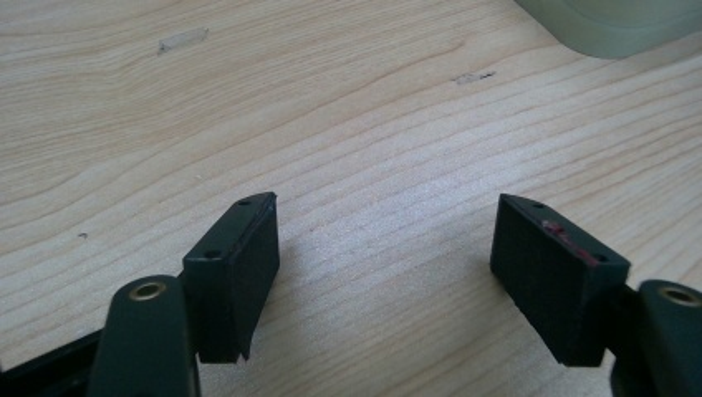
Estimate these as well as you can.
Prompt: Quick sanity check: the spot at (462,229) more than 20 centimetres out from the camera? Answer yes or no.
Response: no

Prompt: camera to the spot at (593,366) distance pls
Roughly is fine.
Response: 6 centimetres

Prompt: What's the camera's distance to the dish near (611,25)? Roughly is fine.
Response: 14 centimetres

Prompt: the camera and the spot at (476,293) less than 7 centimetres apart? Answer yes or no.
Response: no

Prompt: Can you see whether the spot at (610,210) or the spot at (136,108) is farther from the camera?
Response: the spot at (136,108)

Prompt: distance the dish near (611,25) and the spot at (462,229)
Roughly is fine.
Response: 11 centimetres

